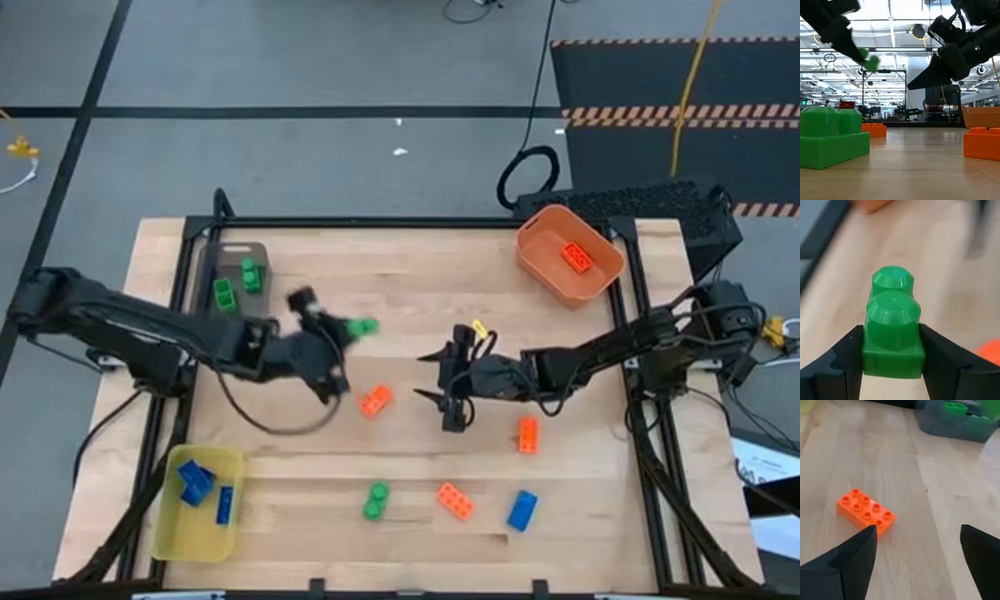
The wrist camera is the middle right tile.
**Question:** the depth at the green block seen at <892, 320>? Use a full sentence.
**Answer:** Along the camera's viewing axis, the green block seen at <892, 320> is 7.8 centimeters out.

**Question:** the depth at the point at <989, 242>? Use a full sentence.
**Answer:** Along the camera's viewing axis, the point at <989, 242> is 31.5 centimeters out.

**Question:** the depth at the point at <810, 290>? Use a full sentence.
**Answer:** Along the camera's viewing axis, the point at <810, 290> is 38.3 centimeters out.

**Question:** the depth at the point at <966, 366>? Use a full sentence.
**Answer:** Along the camera's viewing axis, the point at <966, 366> is 6.1 centimeters out.

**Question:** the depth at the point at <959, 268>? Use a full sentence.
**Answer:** Along the camera's viewing axis, the point at <959, 268> is 30.7 centimeters out.

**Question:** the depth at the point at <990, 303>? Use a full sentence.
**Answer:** Along the camera's viewing axis, the point at <990, 303> is 26.8 centimeters out.

